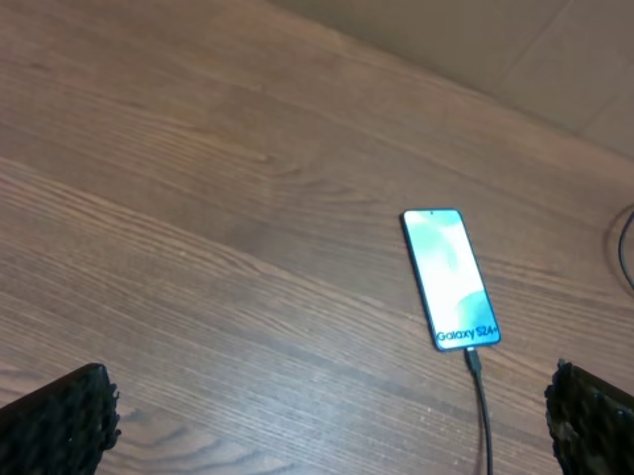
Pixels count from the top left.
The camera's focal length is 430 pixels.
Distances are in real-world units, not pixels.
Euclidean pixel column 194, row 41–pixel column 342, row 128 - 21.5 centimetres
Euclidean pixel column 37, row 364–pixel column 94, row 247 - 10.7 centimetres
Euclidean pixel column 600, row 32–pixel column 448, row 227 - 30.9 centimetres
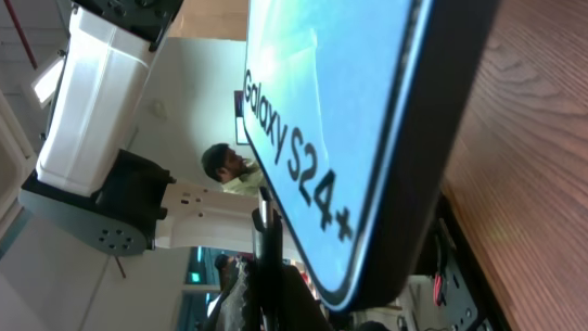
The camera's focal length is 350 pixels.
Euclidean pixel column 12, row 67–pixel column 23, row 305 - 203.7 centimetres
Euclidean pixel column 184, row 309–pixel column 472, row 181 - 378.9 centimetres
Euclidean pixel column 114, row 40–pixel column 11, row 58 - 374.5 centimetres
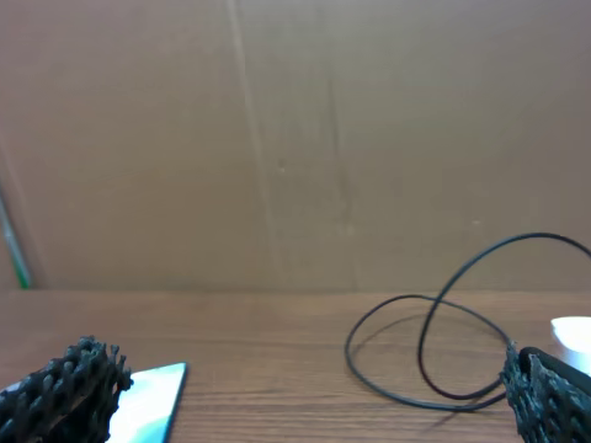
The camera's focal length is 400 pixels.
Euclidean pixel column 264, row 347–pixel column 33, row 31 - 73.6 centimetres
Euclidean pixel column 37, row 367–pixel column 154, row 281 - 27.1 centimetres
Euclidean pixel column 427, row 182–pixel column 432, row 89 - 13.2 centimetres
